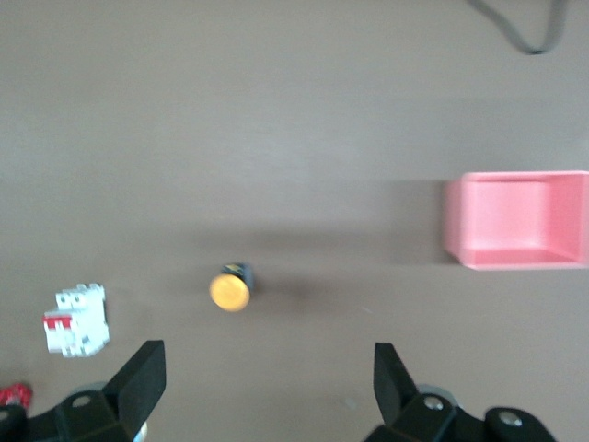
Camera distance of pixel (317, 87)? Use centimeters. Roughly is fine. Judging by eye, pixel (317, 87) is 45cm from the camera.
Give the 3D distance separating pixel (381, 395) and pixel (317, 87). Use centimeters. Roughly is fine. The actual distance between pixel (381, 395) and pixel (317, 87) is close to 39cm.
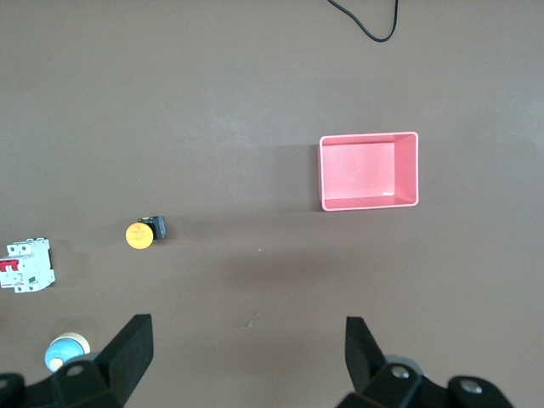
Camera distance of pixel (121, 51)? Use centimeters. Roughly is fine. Judging by eye, pixel (121, 51) is 52cm from the camera.
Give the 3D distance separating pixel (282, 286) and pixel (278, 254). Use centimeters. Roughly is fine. The actual distance between pixel (282, 286) and pixel (278, 254) is close to 6cm.
